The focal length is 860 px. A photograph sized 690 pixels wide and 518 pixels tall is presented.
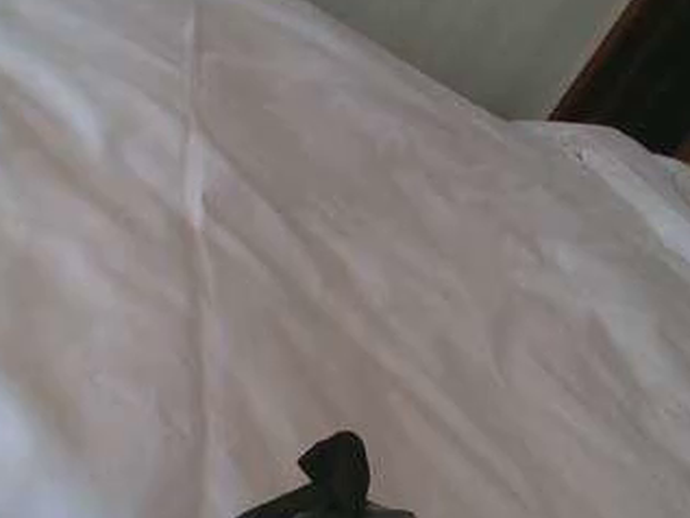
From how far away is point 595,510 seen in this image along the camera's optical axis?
1.508 feet

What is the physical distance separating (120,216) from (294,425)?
0.508 ft

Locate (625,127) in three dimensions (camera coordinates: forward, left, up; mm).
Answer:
(3538, -1119, 520)

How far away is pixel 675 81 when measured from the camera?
3.444 meters

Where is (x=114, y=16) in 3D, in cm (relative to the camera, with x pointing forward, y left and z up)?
(71.1, 19.0, 19.8)

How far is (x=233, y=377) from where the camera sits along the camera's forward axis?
1.149 ft

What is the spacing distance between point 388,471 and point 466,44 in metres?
3.327

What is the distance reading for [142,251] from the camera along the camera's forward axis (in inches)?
16.05

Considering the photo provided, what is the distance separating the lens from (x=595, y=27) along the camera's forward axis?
11.786 ft

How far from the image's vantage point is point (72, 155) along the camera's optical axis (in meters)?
0.484

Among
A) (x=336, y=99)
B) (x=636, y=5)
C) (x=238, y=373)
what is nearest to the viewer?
(x=238, y=373)

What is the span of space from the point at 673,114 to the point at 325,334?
3.324 meters

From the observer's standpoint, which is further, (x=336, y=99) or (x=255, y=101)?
(x=336, y=99)

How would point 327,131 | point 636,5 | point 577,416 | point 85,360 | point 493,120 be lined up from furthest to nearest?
point 636,5 > point 493,120 > point 327,131 > point 577,416 > point 85,360

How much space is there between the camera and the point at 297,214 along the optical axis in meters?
0.570

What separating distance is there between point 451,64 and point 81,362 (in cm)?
338.7

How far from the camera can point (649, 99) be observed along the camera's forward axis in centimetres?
349.0

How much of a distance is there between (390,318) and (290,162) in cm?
18.5

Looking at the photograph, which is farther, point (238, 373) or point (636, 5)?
point (636, 5)

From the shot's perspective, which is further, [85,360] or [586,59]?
[586,59]

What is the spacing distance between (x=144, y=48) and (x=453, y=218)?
295 mm

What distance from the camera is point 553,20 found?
3.545 metres

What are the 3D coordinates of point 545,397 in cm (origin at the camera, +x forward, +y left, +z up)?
(54.9, -12.7, -8.9)
